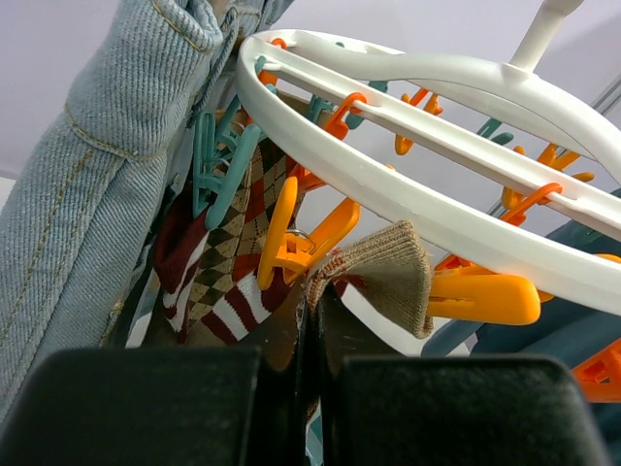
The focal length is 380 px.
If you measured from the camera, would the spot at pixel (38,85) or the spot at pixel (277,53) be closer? the spot at pixel (277,53)
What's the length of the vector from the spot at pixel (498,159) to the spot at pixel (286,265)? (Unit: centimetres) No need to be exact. 12 cm
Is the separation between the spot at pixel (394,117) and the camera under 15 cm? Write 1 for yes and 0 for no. 0
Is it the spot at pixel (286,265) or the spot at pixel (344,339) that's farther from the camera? the spot at pixel (286,265)
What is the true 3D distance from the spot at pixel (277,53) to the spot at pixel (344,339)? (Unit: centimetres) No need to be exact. 18 cm
